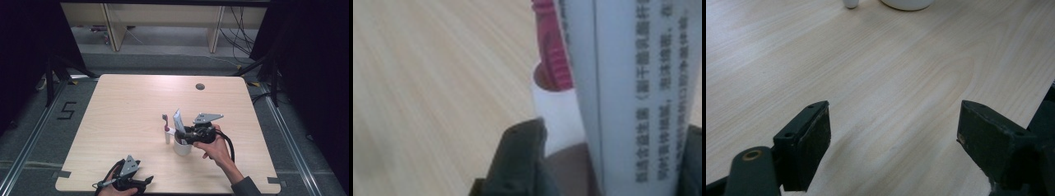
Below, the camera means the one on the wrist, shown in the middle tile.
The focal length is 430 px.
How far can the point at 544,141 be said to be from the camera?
9.7 cm

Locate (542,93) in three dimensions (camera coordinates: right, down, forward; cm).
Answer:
(0.5, -0.1, 13.6)

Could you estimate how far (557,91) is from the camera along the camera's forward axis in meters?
0.134

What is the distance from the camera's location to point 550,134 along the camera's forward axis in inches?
4.16

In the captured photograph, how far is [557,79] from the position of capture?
13.6 cm

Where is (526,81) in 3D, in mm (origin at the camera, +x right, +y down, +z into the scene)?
(0, -11, 292)

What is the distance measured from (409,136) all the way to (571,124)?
19.8 centimetres

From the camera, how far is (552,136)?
0.344 ft

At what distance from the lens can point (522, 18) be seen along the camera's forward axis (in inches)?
13.54

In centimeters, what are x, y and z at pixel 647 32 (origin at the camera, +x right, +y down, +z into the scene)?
(1.8, -1.0, 6.3)

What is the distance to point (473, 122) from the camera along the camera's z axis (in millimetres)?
277

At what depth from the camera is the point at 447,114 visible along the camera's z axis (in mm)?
289

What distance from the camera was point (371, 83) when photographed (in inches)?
13.16

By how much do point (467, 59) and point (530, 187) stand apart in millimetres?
257

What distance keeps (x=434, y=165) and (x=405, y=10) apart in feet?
0.613

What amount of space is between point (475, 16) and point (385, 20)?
88 mm
